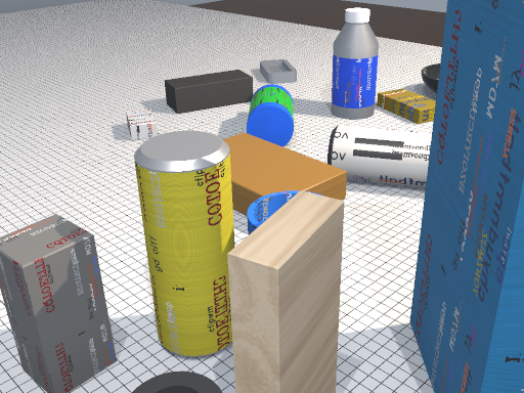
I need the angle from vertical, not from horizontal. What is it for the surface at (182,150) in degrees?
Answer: 90
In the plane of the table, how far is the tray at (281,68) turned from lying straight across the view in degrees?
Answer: 79
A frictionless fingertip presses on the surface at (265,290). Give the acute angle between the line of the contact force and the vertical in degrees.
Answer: 90
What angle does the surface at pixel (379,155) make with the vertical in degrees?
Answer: 24
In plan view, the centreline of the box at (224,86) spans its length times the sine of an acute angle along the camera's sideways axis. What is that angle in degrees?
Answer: 65
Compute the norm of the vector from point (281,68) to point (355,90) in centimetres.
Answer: 25
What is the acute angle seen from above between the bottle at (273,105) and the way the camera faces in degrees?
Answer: 3
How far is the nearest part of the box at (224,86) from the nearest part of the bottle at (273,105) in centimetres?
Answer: 6
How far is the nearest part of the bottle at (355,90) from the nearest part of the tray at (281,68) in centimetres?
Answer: 14
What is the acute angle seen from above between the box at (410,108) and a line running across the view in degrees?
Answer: 63
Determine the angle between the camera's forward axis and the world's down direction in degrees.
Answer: 63
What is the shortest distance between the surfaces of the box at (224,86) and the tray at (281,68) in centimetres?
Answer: 6
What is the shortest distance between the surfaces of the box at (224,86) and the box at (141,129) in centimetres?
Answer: 4
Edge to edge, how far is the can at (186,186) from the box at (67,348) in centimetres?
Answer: 3
